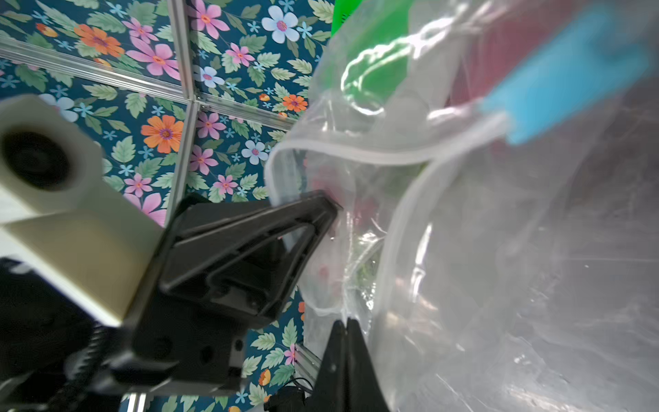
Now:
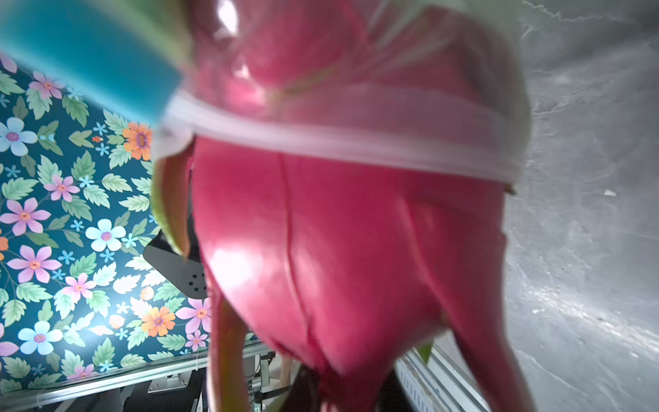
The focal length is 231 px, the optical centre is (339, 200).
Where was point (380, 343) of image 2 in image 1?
moved
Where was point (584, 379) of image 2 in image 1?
out of view
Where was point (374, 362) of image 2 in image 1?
moved
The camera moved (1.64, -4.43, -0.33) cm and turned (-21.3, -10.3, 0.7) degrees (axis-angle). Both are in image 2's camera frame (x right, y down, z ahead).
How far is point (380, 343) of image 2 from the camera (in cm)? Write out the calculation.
Same point in image 1: it moved, so can't triangulate
Depth by eye ≈ 6.4 cm
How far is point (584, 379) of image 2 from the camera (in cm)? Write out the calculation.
Same point in image 1: out of view, so can't triangulate
Depth by eye ≈ 18.6 cm
